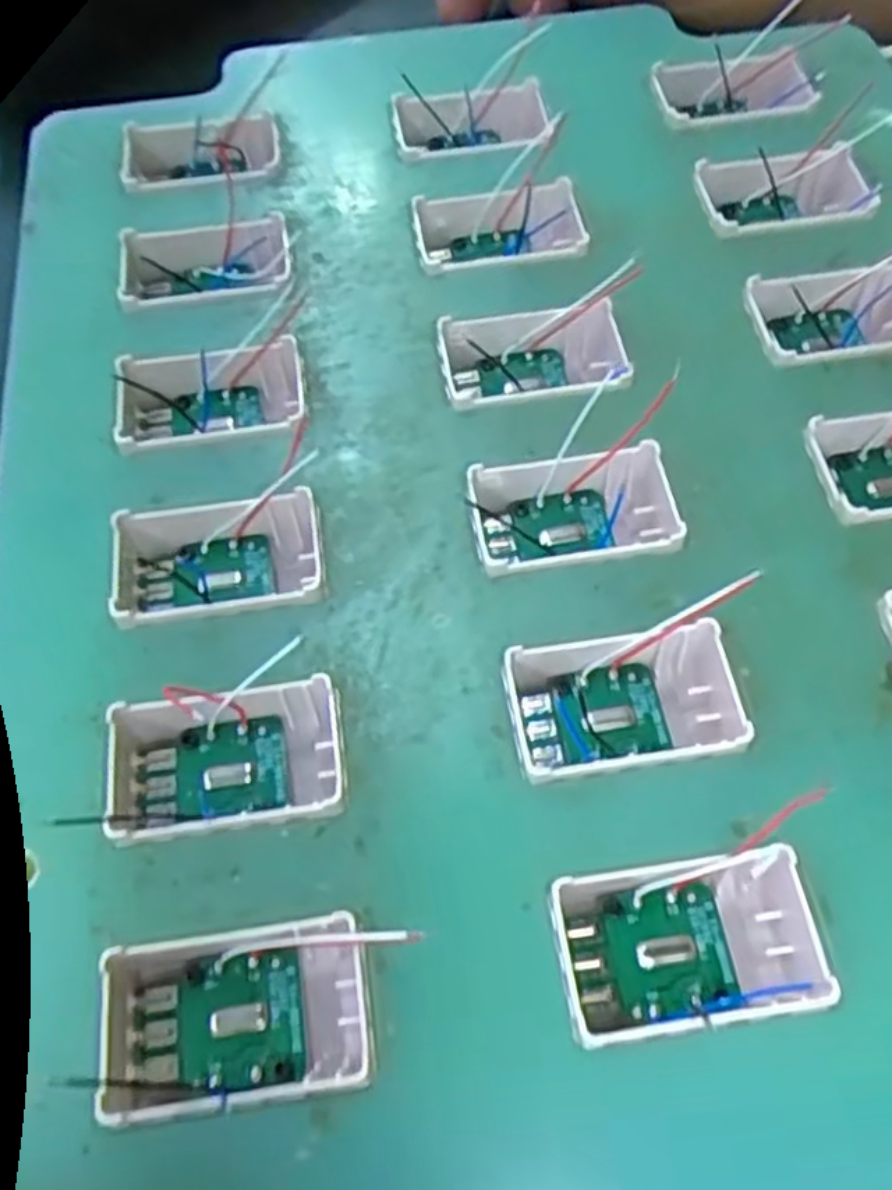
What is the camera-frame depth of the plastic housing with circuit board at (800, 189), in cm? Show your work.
Edge pixels: (702, 206), (880, 187)
Real size across the view ≈ 3.5 cm
Size in the image = √((880 − 702)² + (206 − 187)²) = 179 px
Focal length ≈ 910 px
Distance = focal length × real size ÷ size in the image = 910 × 3.5 ÷ 179 = 17.8 cm
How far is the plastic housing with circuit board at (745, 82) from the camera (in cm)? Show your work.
Edge pixels: (656, 97), (811, 80)
Real size across the view ≈ 3.3 cm
Size in the image = √((811 − 656)² + (97 − 80)²) = 156 px
Distance = focal length × real size ÷ size in the image = 910 × 3.3 ÷ 156 = 19.2 cm
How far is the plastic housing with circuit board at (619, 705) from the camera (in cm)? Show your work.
Edge pixels: (510, 722), (738, 686)
Real size across the view ≈ 3.3 cm
Size in the image = √((738 − 510)² + (722 − 686)²) = 231 px
Distance = focal length × real size ÷ size in the image = 910 × 3.3 ÷ 231 = 13.0 cm
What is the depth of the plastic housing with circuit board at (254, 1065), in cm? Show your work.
Edge pixels: (99, 1042), (370, 1000)
Real size across the view ≈ 3.4 cm
Size in the image = √((370 − 99)² + (1042 − 1000)²) = 274 px
Distance = focal length × real size ÷ size in the image = 910 × 3.4 ÷ 274 = 11.3 cm
